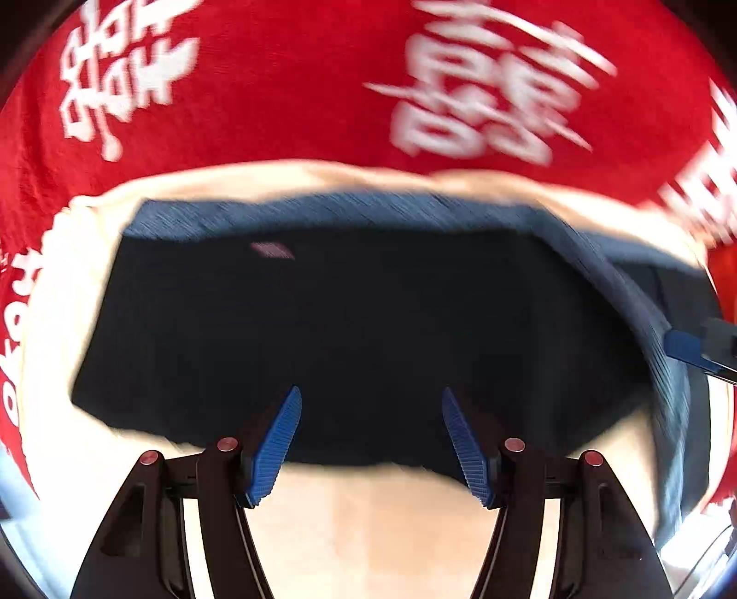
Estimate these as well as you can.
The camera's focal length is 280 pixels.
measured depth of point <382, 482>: 0.14m
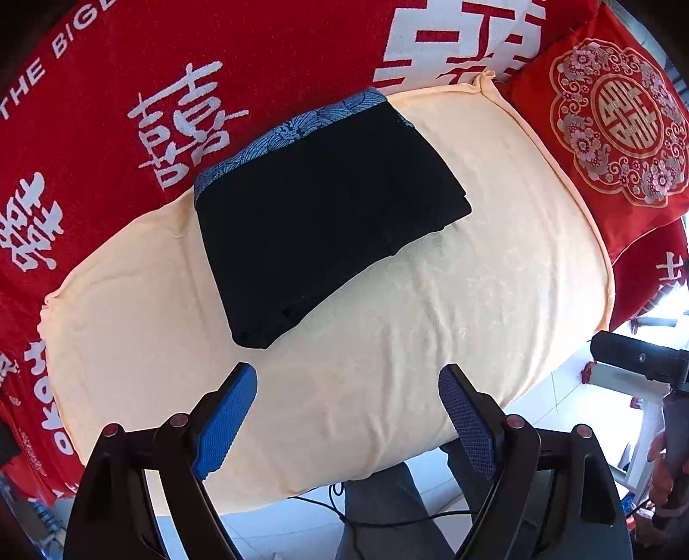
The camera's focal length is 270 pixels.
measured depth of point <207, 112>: 0.23m
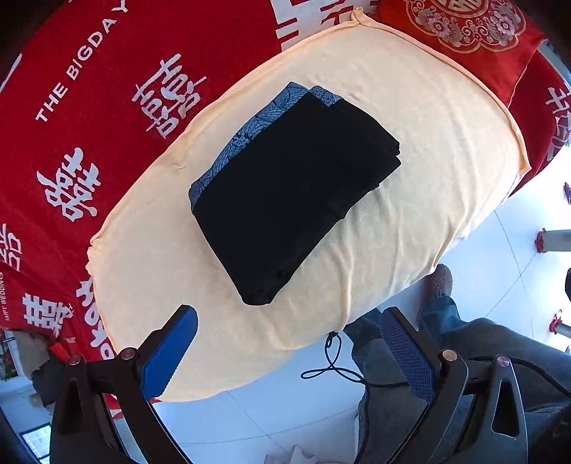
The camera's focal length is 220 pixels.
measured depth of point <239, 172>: 0.30m
